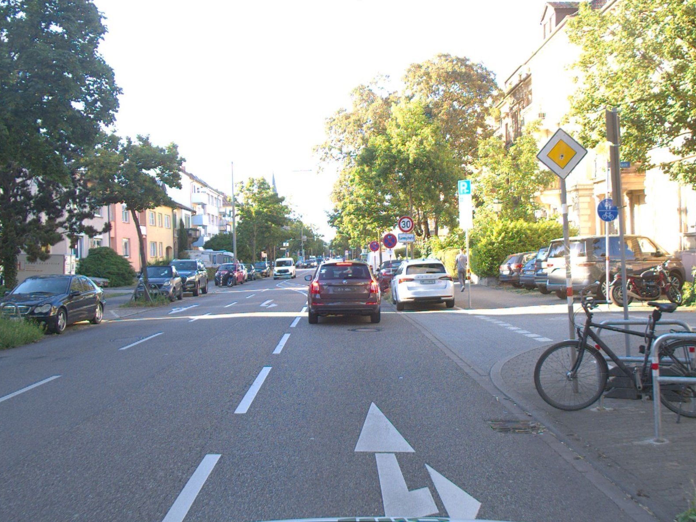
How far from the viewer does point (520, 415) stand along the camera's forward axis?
7586mm

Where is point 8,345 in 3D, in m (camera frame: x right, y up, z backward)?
(-7.07, -1.68, -14.74)

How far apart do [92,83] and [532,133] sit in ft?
99.4

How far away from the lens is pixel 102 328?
1881 centimetres

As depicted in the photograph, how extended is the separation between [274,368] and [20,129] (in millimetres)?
11277

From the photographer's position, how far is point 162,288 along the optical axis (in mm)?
30886

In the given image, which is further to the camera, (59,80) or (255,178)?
(255,178)

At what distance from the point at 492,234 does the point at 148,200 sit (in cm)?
1558

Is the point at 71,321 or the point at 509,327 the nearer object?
the point at 509,327

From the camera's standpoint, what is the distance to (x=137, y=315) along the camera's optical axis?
23.6 metres

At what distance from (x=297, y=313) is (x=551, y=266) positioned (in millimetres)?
8172

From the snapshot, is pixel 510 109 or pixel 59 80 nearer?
pixel 59 80

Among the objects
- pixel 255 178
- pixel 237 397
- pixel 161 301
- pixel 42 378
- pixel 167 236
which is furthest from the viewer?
pixel 167 236

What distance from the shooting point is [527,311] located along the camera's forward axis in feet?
60.8

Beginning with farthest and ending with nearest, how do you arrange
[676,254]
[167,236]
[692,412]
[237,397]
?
[167,236]
[676,254]
[237,397]
[692,412]

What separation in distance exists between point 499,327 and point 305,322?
4.96 m

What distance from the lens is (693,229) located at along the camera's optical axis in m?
25.8

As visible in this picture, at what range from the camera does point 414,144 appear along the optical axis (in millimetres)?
24578

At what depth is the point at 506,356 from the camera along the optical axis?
10.8m

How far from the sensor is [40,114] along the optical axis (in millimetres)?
14912

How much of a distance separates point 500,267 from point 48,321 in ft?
68.8

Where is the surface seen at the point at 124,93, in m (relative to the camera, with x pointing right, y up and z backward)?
(-5.43, 3.87, -17.10)

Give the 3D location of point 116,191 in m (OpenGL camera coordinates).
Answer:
(-8.69, 2.49, -26.51)
